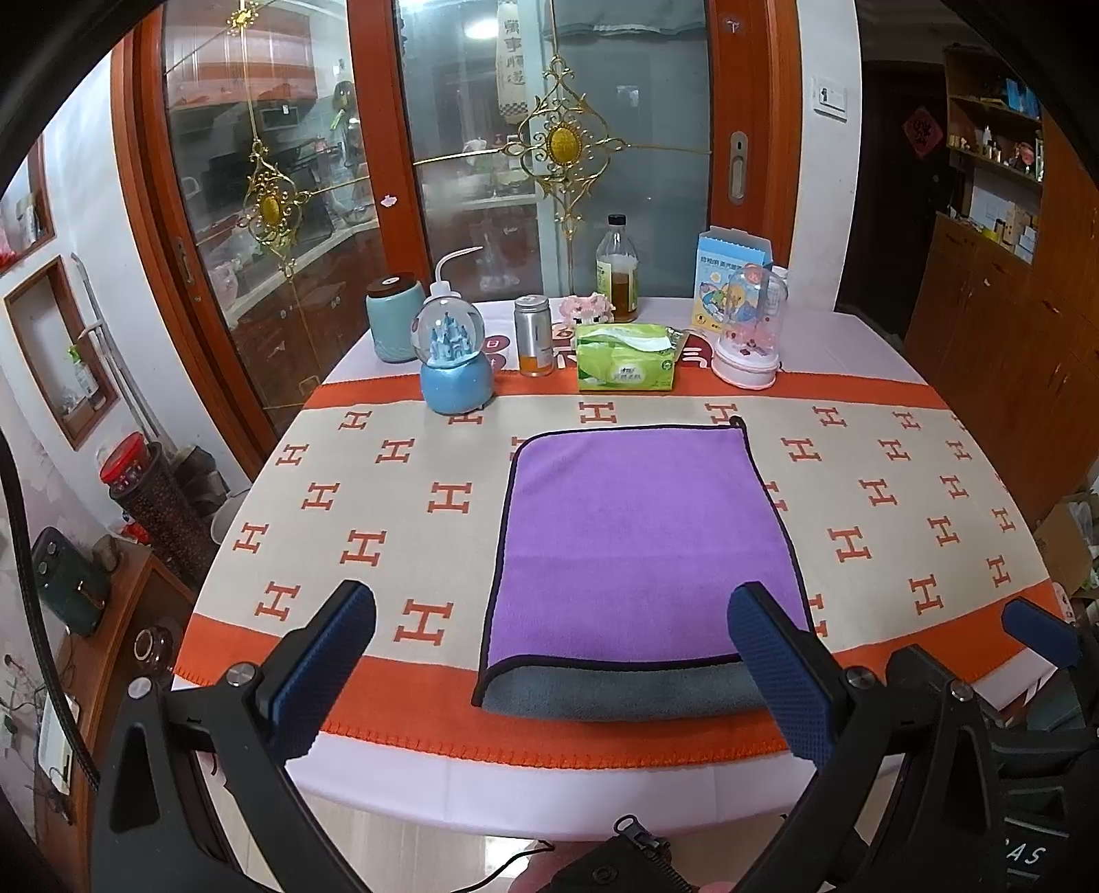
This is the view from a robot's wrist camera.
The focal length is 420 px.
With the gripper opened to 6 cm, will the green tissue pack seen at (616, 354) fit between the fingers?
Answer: No.
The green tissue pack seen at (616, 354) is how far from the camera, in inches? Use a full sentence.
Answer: The green tissue pack seen at (616, 354) sits 21.5 in from the camera.
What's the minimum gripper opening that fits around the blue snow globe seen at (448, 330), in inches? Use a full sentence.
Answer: The blue snow globe seen at (448, 330) is approximately 3.2 in in width.
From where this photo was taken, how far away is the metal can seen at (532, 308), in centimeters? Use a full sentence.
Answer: The depth of the metal can seen at (532, 308) is 56.1 cm.
